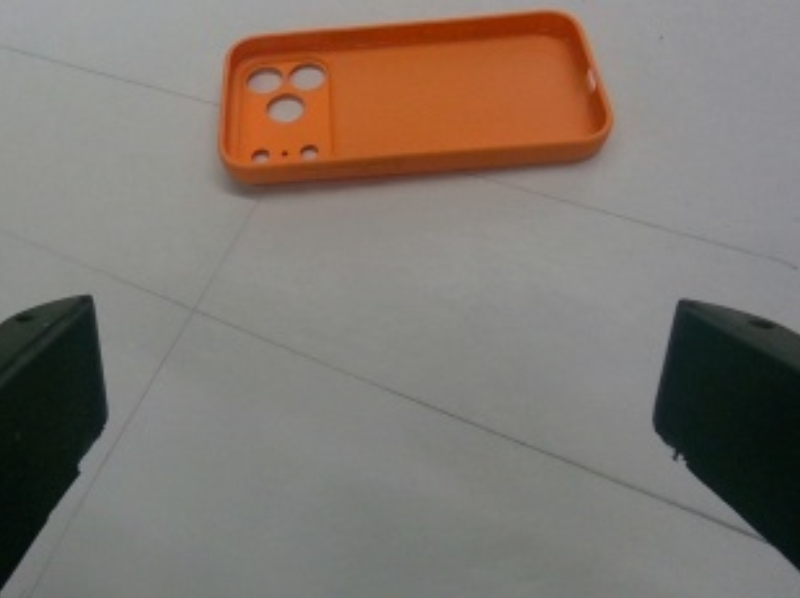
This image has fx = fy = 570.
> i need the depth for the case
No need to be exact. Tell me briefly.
The depth of the case is 243 mm.
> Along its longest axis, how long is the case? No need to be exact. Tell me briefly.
At full length, the case measures close to 158 mm.
